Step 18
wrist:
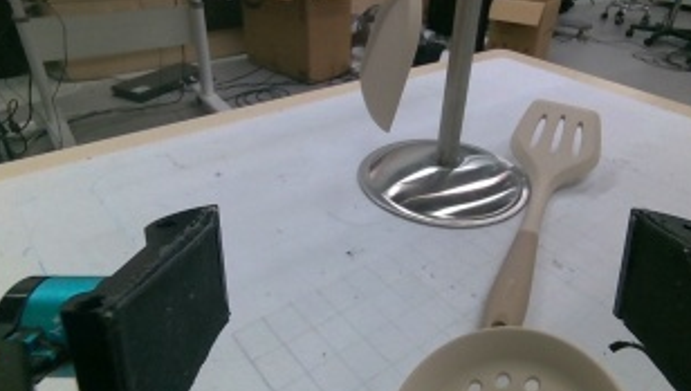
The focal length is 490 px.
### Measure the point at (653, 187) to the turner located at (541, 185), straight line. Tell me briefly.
Roughly 11.5cm.

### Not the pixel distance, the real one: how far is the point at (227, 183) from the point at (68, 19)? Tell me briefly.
Roughly 171.4cm.

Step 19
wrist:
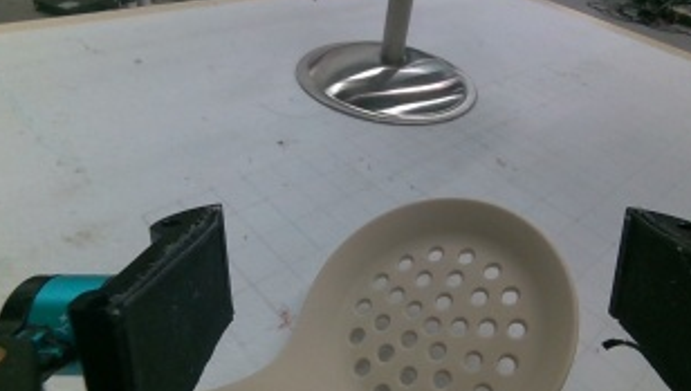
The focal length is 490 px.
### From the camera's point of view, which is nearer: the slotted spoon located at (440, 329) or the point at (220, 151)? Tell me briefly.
The slotted spoon located at (440, 329) is closest.

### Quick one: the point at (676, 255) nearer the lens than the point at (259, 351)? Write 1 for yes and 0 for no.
1

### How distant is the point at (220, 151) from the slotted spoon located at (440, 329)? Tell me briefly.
Around 18.4cm, point to point.

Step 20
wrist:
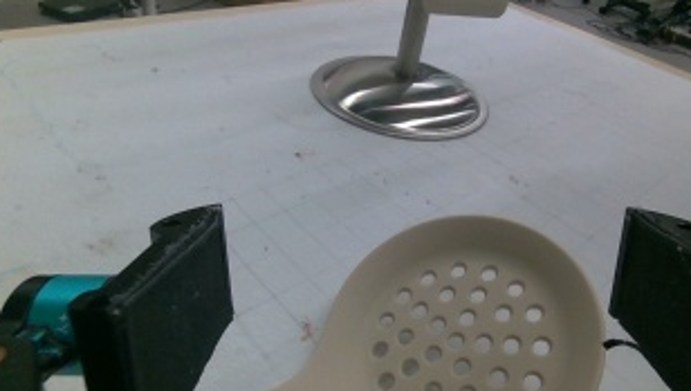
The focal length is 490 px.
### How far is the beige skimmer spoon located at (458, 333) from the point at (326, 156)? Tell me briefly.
My estimate is 16.9cm.

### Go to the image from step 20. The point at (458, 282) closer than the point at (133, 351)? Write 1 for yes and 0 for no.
0

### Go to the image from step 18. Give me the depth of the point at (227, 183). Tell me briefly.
The point at (227, 183) sits about 41.8cm away.

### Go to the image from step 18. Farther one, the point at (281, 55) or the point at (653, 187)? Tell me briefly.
The point at (281, 55) is the more distant one.

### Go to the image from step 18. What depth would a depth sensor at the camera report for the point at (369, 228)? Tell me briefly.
The depth is 36.7cm.

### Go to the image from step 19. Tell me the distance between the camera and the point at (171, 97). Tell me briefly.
35.0cm, roughly.

